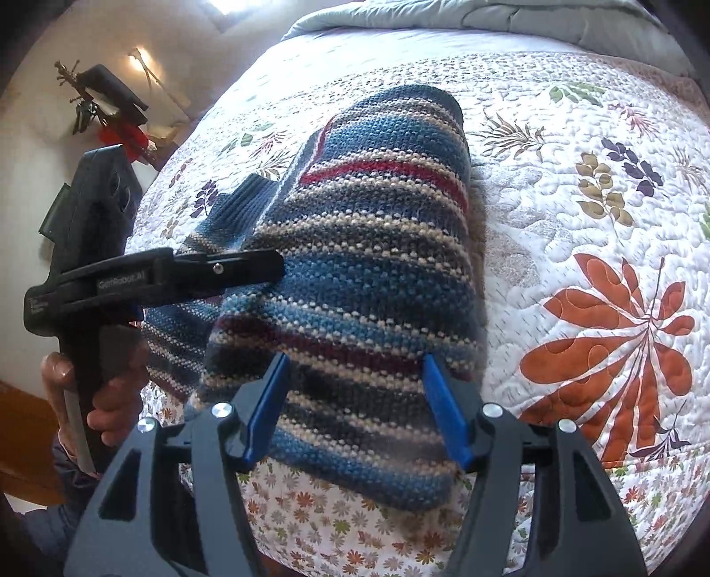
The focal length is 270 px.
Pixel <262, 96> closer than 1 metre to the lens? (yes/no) Yes
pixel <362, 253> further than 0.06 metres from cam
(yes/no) Yes
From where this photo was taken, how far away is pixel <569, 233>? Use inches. 6.3 inches
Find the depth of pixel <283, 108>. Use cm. 49.5 centimetres
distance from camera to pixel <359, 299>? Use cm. 13.3 centimetres
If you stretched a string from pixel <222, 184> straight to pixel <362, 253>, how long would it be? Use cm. 38.8 centimetres
